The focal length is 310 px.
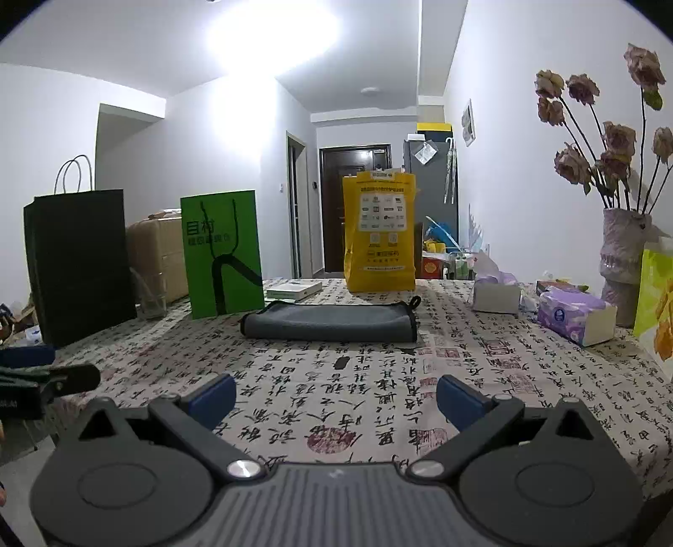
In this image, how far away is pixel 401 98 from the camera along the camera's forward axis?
3797 millimetres

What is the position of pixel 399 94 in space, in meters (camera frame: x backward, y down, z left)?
(-3.679, -2.969, -0.870)

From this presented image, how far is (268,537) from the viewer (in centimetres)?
3.8

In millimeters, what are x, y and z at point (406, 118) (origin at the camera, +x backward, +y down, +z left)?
(-4314, -2971, -1096)

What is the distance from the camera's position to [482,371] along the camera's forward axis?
1.234 feet

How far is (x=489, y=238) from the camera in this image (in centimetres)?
194.6

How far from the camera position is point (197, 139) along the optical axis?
2.953 m

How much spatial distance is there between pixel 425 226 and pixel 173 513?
344.9cm

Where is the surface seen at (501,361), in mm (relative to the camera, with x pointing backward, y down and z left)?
(-399, 83, -232)

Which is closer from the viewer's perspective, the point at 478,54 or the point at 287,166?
the point at 478,54

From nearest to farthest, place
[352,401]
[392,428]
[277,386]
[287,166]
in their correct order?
1. [392,428]
2. [352,401]
3. [277,386]
4. [287,166]

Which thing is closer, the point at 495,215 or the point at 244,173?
the point at 495,215

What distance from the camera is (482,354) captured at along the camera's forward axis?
427 mm

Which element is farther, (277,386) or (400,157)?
(400,157)

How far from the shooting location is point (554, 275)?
1002mm

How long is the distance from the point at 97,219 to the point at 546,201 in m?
1.483

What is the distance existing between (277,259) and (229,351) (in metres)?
3.209

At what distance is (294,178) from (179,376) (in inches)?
166.94

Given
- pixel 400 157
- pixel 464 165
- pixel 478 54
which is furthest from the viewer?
pixel 400 157

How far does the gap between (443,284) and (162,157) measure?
3.683m

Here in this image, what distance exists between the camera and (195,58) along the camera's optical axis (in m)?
2.194

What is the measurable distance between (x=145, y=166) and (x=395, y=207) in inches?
149.53

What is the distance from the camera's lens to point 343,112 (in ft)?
14.499
